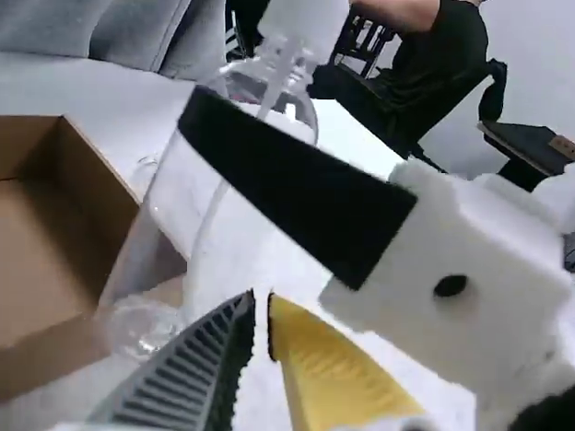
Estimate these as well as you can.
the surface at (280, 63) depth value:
136 mm.
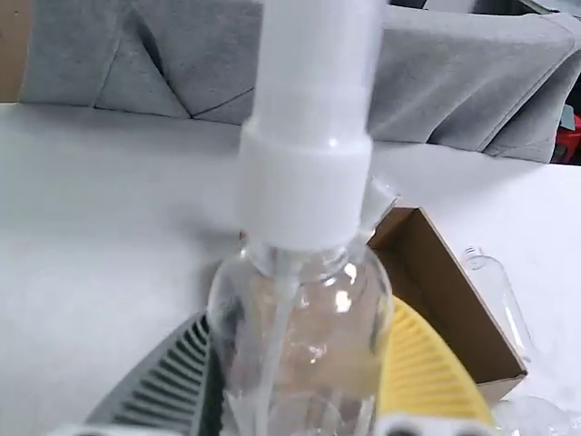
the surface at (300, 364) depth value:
121 mm.
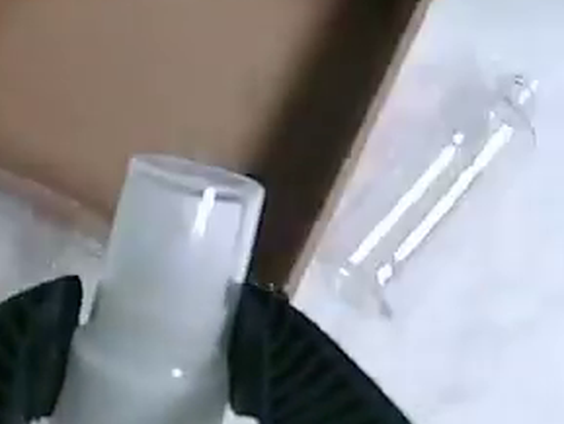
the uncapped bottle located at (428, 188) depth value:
359 mm.
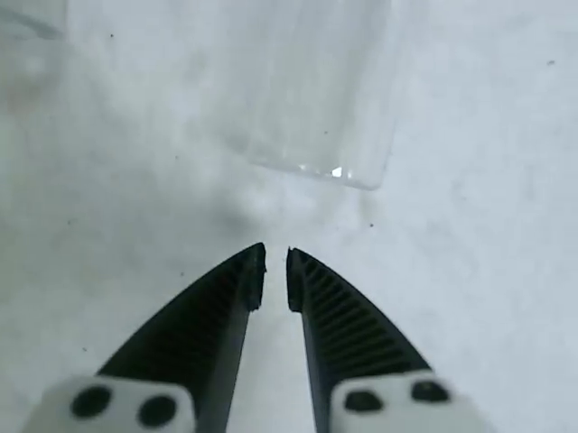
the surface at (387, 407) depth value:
73 mm.
